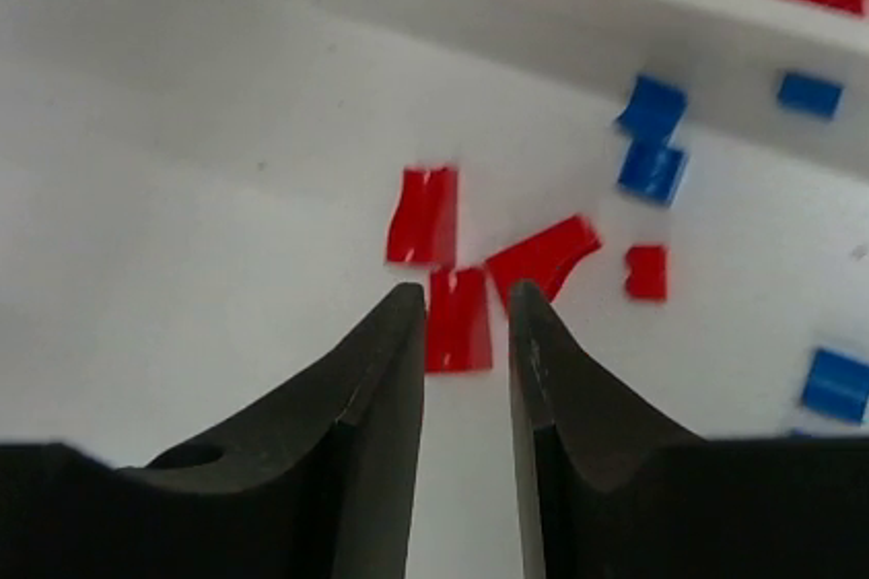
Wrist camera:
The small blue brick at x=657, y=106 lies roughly 11 cm from the fingertips.
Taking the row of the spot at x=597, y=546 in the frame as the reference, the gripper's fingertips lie above it.
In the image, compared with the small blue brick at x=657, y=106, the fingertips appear lower.
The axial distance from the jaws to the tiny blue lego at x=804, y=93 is 8 cm.
